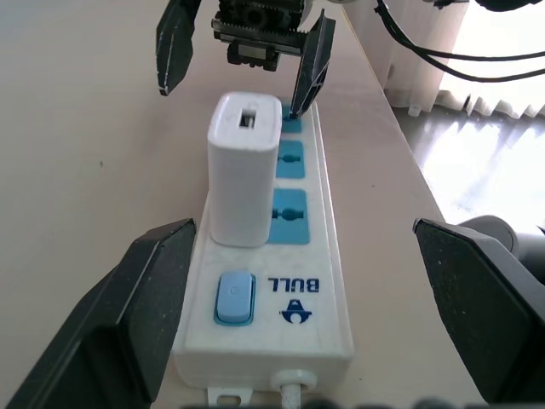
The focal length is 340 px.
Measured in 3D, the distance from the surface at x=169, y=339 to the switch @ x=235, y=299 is 3.8 cm.
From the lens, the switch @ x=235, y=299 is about 11.5 cm away.
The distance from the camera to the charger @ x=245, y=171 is 11.1 cm.
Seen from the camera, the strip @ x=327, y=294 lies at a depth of 12.0 cm.
